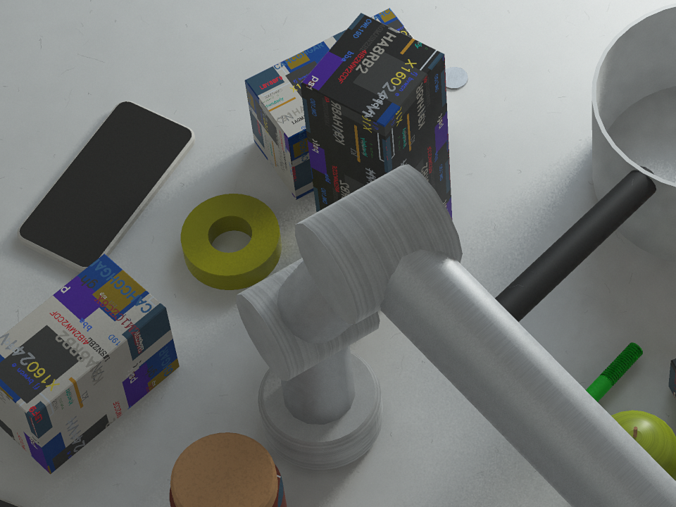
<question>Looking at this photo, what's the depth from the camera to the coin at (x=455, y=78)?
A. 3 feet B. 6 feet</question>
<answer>B</answer>
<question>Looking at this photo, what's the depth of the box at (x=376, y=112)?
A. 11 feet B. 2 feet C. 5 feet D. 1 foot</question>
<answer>C</answer>
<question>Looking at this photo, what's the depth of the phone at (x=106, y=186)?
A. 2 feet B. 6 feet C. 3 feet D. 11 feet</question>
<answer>B</answer>
